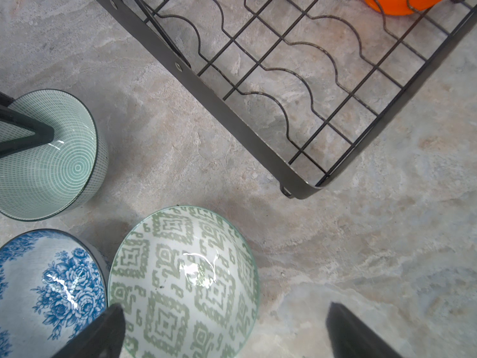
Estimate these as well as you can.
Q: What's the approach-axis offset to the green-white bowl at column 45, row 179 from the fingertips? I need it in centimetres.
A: In the gripper's forward direction, the gap from the tips to the green-white bowl at column 45, row 179 measures 15.0 centimetres.
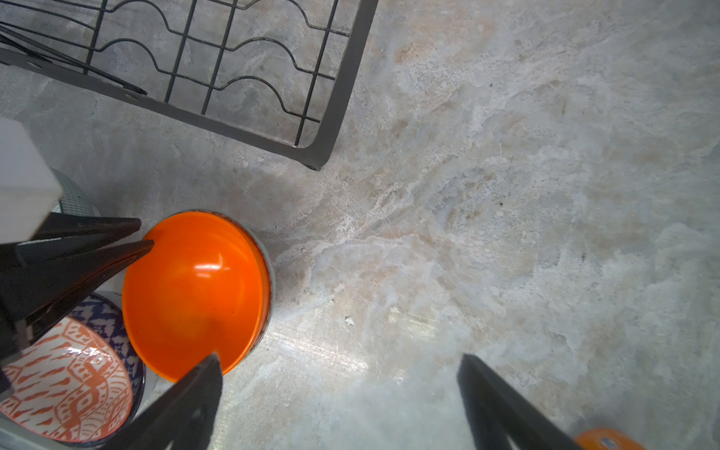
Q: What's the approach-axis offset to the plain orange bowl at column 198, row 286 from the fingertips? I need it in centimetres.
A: In the gripper's forward direction, the gap from the tips to the plain orange bowl at column 198, row 286 measures 10.2 centimetres.
